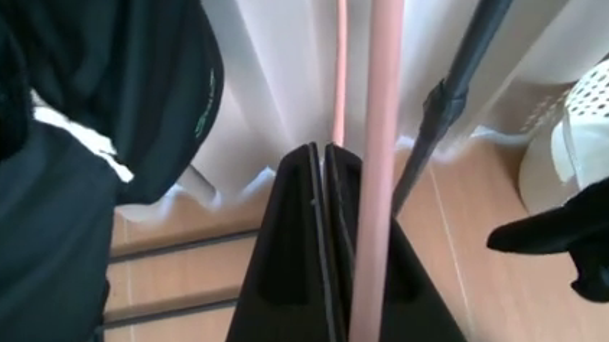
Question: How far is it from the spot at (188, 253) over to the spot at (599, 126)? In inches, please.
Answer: 43.6

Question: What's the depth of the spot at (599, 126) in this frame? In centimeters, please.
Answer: 121.9

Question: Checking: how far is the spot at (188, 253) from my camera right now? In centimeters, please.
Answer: 124.6

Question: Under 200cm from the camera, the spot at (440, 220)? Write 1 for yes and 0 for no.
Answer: 1

